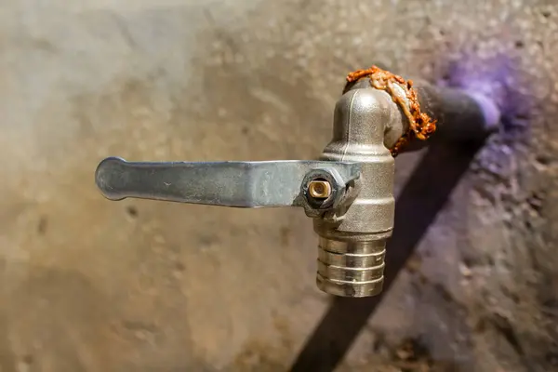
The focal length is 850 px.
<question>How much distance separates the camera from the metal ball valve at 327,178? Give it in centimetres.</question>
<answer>24.8 cm from the camera.</answer>
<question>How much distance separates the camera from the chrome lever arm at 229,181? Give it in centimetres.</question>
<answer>24.9 cm from the camera.</answer>
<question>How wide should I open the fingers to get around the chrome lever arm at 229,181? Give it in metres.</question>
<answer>Looks like 0.013 m.</answer>
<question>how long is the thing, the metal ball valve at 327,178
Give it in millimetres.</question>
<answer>I'd put the metal ball valve at 327,178 at 126 mm.</answer>
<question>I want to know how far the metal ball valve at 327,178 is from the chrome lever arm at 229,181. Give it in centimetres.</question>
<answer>They're about 2.9 cm apart.</answer>
